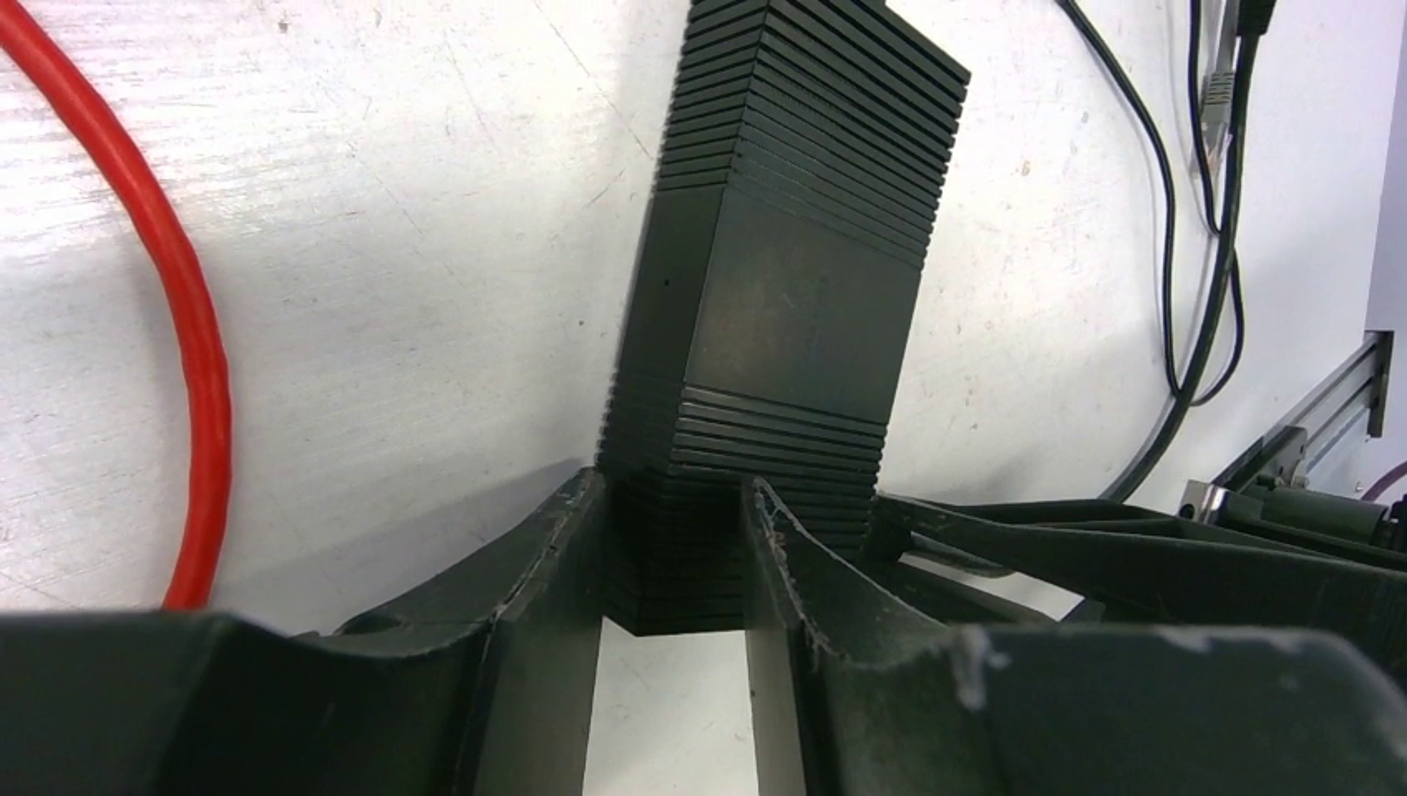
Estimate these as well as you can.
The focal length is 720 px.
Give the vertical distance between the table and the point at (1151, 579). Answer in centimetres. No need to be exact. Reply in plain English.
The point at (1151, 579) is 8 centimeters above the table.

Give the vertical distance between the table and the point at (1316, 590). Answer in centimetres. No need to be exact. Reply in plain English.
Relative to the table, the height of the point at (1316, 590) is 11 centimeters.

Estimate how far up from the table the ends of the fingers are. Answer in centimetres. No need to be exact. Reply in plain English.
The fingertips are 2 centimeters off the table.

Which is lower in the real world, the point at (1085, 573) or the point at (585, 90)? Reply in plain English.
Of the point at (1085, 573) and the point at (585, 90), the point at (585, 90) is lower.

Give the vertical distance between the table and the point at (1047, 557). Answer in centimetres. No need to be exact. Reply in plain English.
Measured up from the table, the point at (1047, 557) is at 6 centimeters.

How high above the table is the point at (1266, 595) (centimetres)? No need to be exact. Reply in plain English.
Measured up from the table, the point at (1266, 595) is at 10 centimeters.

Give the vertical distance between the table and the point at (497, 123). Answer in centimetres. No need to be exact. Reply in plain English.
Measured up from the table, the point at (497, 123) is at 0 centimeters.

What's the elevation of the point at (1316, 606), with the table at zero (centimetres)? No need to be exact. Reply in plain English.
Measured up from the table, the point at (1316, 606) is at 11 centimeters.

